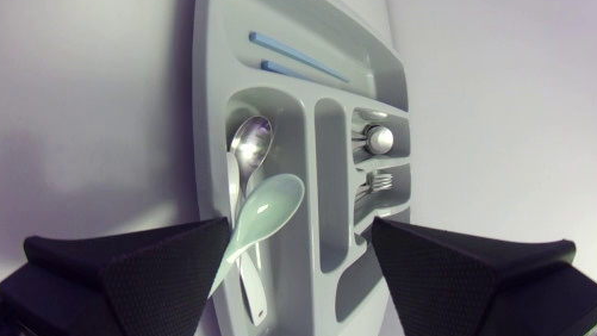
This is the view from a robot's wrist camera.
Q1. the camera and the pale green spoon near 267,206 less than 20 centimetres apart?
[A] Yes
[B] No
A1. [A] Yes

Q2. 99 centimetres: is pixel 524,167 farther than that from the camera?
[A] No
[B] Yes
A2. [A] No

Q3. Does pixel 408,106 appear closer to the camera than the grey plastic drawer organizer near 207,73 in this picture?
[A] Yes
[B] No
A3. [B] No

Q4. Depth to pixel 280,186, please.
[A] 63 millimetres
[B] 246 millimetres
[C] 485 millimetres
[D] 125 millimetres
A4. [D] 125 millimetres

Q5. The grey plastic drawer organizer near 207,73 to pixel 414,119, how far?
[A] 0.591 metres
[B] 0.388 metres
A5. [A] 0.591 metres

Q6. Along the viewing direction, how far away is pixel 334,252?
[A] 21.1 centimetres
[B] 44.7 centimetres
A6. [A] 21.1 centimetres

